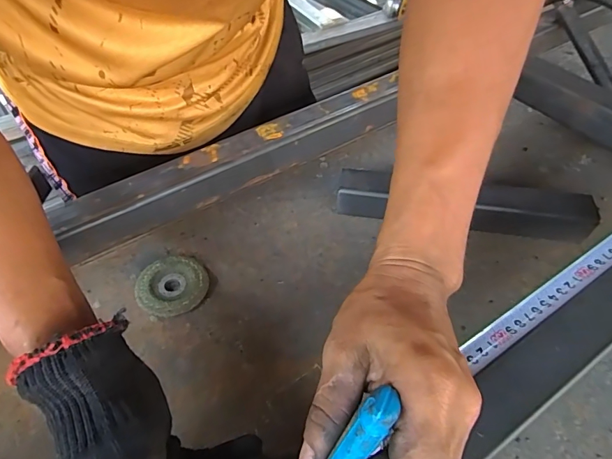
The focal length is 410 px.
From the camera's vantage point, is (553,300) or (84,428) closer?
(84,428)

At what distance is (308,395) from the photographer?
347mm

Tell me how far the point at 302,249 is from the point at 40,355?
27.8cm

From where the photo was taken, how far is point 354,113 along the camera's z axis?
0.461m

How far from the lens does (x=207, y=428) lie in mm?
324

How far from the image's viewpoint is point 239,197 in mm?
496

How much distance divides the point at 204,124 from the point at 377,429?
38.1 centimetres

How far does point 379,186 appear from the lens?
18.18 inches

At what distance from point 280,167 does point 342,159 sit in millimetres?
140

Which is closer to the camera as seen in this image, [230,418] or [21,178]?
[21,178]

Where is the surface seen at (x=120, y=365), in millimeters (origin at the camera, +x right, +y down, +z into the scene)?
(-111, 81, 238)

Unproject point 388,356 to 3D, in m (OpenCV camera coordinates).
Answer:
(0.038, 0.059, 0.190)

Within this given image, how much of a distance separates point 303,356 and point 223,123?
0.905 feet

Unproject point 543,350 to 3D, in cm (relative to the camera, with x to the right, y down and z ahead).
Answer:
(16.0, 8.2, 28.1)

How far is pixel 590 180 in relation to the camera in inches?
20.85

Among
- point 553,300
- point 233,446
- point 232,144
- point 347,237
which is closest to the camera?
point 233,446

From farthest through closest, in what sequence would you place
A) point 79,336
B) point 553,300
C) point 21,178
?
point 553,300 > point 21,178 > point 79,336

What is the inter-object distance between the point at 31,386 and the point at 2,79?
0.294 m

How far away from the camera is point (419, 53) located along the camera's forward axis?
0.855 feet

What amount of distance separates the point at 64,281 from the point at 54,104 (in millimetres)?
198

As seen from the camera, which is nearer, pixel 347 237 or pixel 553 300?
pixel 553 300

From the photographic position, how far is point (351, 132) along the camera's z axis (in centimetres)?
47.5

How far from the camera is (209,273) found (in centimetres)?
42.5
